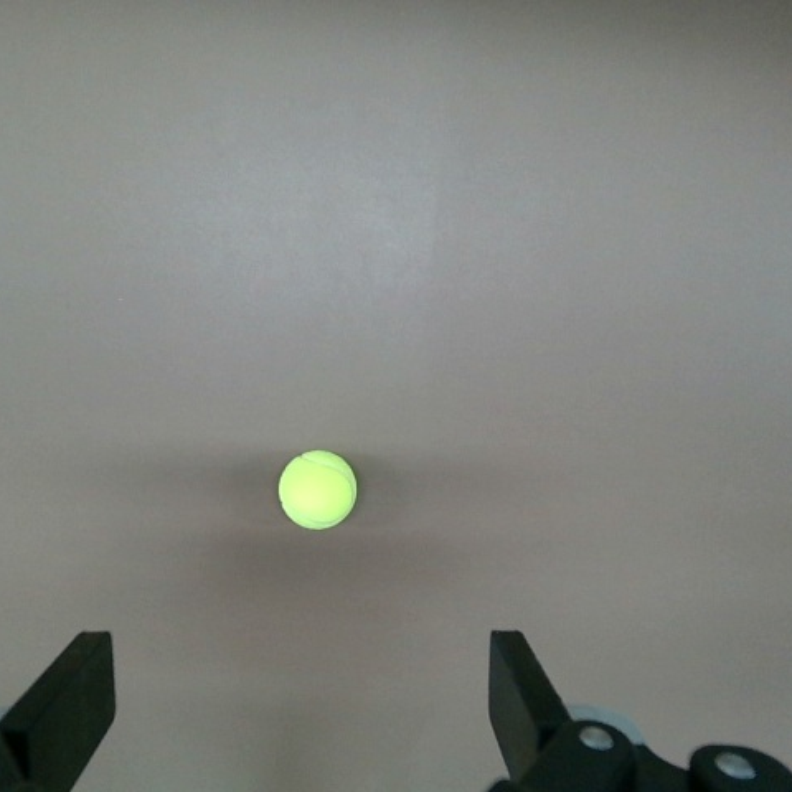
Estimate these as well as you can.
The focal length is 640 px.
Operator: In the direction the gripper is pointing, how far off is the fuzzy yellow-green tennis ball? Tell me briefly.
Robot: Around 0.33 metres to go.
